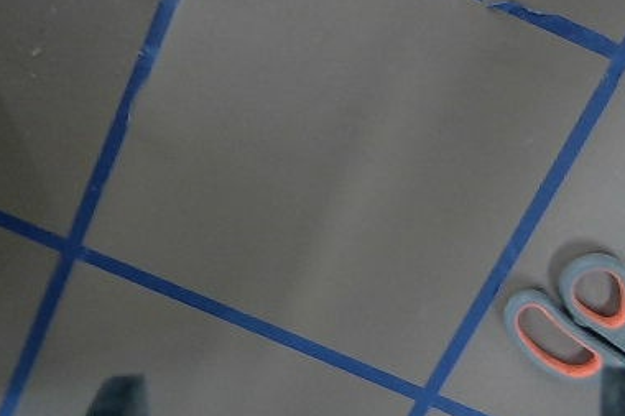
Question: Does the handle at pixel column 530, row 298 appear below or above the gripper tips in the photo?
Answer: Above.

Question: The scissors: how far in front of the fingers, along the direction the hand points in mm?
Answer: 282 millimetres.

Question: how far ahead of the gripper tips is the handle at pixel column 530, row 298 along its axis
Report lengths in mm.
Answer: 283 millimetres.

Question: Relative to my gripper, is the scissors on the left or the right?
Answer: Right.

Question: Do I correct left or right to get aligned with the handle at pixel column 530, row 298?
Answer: Right.

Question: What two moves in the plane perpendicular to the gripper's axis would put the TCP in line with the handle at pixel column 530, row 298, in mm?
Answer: 114 millimetres to the right, 79 millimetres down.

